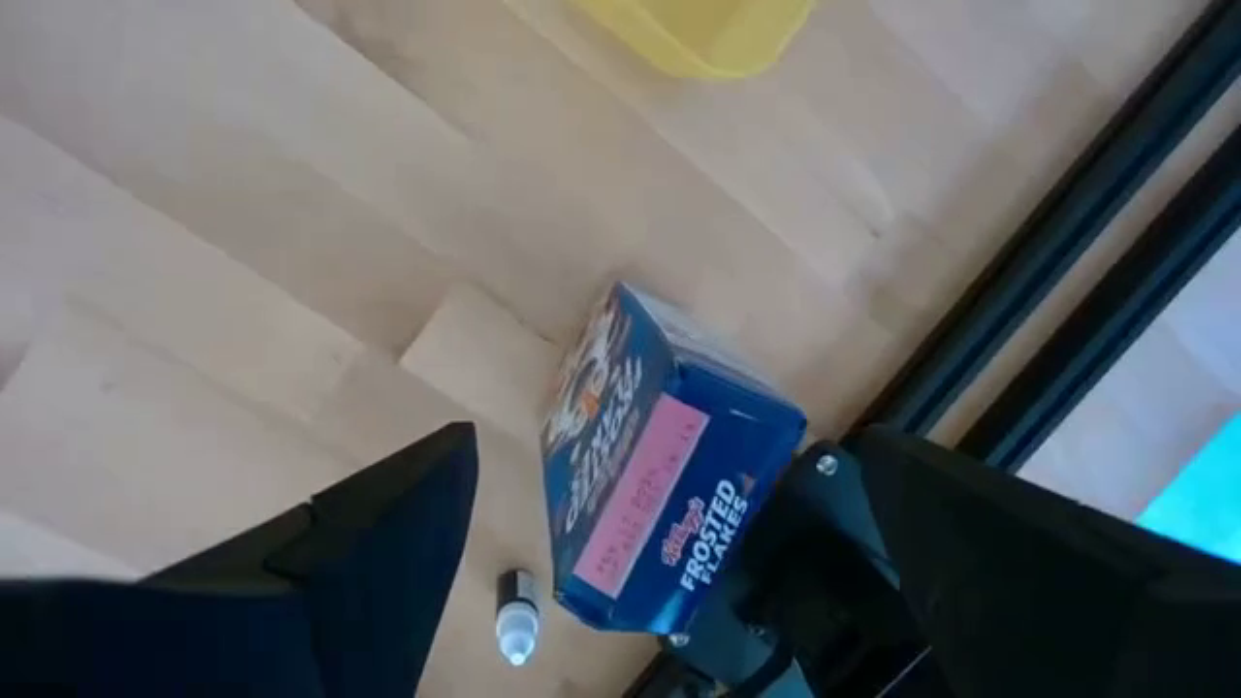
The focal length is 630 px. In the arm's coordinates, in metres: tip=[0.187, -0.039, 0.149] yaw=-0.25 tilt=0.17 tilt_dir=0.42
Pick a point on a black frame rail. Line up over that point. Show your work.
Black frame rail: at (1061, 231)
Going straight down, the gripper lands at: (598, 299)
Gap right in the picture ≈ 0.205 m
Gap up in the picture ≈ 0.026 m
Picture right, in the arm's axes = (cos(yaw), sin(yaw)) = (cos(-0.25), sin(-0.25)) = (0.969, -0.247)
Picture up, in the arm's axes = (-sin(yaw), cos(yaw)) = (0.247, 0.969)
Move = gap right × picture right + gap up × picture up = 0.205 × (0.969, -0.247) + 0.026 × (0.247, 0.969) = (0.205, -0.025) m
Target = tip + move = (0.187, -0.039) + (0.205, -0.025) = (0.392, -0.064) m
Distance to move = √(0.205² + (-0.025)²) = 0.207 m
Lined up before moving (within 0.02 m)? 0.207 ≥ 0.02, so no
